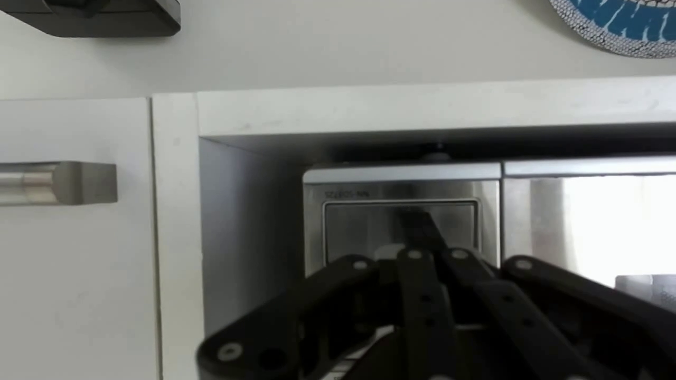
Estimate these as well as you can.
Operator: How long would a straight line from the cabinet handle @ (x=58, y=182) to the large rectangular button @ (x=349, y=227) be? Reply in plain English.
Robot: Roughly 11.0 cm in a straight line.
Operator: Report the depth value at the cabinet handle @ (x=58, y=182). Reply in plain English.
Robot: Depth: 13.5 cm.
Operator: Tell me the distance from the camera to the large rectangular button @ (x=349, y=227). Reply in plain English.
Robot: It's roughly 17.1 cm from the lens.
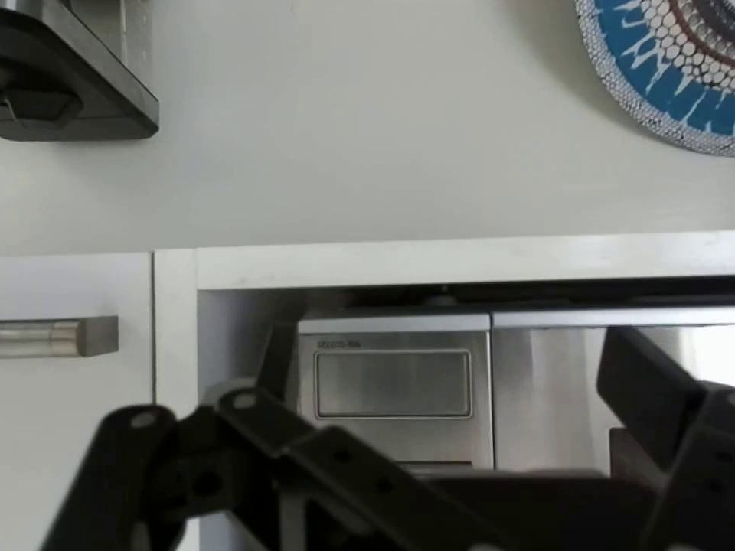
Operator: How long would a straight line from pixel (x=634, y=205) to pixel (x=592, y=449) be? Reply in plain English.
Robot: Roughly 45.6 cm in a straight line.
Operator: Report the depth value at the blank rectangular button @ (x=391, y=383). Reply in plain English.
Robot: Depth: 25.0 cm.
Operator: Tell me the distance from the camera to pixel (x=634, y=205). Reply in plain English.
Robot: It's roughly 63.2 cm from the lens.
